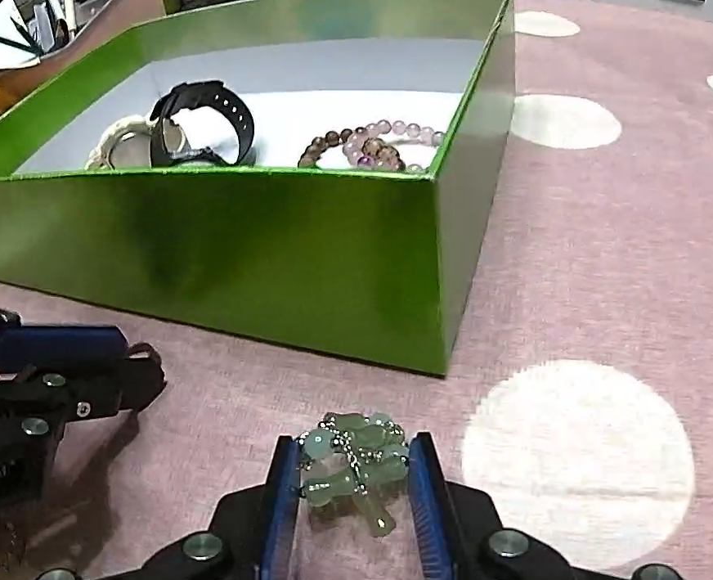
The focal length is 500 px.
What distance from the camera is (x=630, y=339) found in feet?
0.502

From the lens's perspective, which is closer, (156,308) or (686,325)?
(686,325)

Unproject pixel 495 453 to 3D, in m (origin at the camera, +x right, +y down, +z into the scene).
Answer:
(0.040, 0.046, 0.135)

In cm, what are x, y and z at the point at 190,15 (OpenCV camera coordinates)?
(-11.4, -19.2, 30.0)

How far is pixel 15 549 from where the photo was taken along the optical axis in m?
0.126

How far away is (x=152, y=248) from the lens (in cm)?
15.5

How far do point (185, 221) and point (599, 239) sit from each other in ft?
0.514

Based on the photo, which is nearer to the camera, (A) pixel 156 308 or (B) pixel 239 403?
(B) pixel 239 403

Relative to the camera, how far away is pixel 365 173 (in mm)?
108

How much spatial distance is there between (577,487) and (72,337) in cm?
17.2

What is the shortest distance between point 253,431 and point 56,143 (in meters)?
0.252

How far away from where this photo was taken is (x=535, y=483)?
12.6 centimetres

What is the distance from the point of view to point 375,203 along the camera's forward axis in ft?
0.367

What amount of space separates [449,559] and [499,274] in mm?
129

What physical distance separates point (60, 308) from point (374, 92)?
8.73 inches

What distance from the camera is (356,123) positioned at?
0.279 meters

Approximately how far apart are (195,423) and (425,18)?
24.2cm

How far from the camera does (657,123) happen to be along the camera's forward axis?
24.7 centimetres

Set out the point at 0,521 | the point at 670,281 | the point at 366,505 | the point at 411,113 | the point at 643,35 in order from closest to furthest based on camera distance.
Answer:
the point at 366,505 → the point at 0,521 → the point at 670,281 → the point at 411,113 → the point at 643,35

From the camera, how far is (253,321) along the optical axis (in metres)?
0.168

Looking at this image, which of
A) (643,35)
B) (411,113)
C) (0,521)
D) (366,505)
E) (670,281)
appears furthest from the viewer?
(643,35)

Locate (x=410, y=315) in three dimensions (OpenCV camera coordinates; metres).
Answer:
(0.015, 0.007, 0.137)

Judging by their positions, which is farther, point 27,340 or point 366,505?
point 27,340
